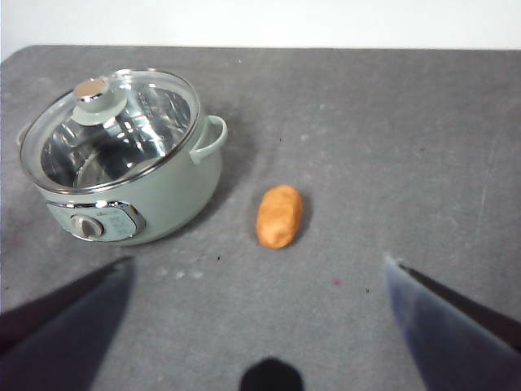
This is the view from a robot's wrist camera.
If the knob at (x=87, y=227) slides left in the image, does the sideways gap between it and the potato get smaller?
No.

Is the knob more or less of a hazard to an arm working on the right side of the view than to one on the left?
Less.

